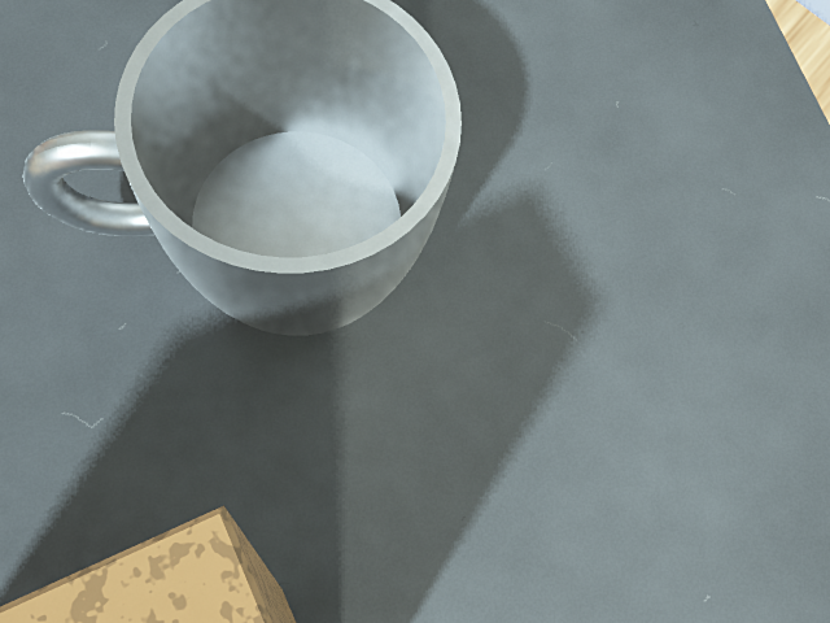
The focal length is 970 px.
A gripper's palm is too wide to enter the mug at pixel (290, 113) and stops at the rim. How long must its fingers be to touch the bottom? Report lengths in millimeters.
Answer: 66
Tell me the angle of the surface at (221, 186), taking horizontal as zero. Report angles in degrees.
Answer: 0
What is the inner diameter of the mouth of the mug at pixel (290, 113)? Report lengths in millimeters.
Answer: 78
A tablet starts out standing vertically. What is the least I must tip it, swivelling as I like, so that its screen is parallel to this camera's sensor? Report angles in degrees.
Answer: 70
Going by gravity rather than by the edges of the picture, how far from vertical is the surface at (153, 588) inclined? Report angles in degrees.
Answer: 90
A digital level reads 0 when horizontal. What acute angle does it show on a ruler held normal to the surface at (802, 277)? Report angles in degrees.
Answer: 90
